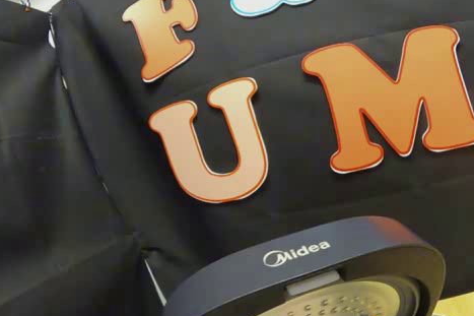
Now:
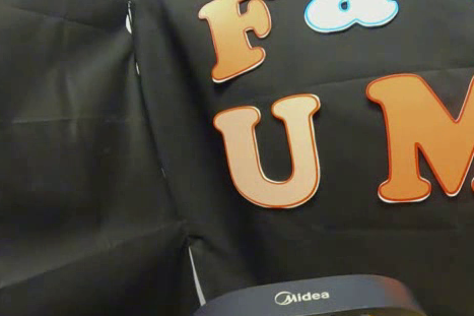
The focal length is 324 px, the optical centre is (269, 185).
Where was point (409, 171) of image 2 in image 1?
[358, 138]
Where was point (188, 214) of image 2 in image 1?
[138, 226]
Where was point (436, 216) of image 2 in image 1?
[393, 180]
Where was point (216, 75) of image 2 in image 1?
[146, 75]
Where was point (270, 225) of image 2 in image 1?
[224, 221]
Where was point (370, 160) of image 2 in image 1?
[317, 133]
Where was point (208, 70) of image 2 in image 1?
[138, 71]
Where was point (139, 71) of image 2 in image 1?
[66, 84]
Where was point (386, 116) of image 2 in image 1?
[325, 87]
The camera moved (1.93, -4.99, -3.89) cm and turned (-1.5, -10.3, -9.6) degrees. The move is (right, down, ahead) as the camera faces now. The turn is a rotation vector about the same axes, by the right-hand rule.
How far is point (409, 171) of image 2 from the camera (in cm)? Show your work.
Match in image 1: (358, 138)
Lens distortion: too large to triangulate
Depth by eye ≈ 67.3 cm
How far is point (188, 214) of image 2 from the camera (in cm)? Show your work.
Match in image 1: (138, 226)
Lens distortion: too large to triangulate
Depth by eye ≈ 107.3 cm
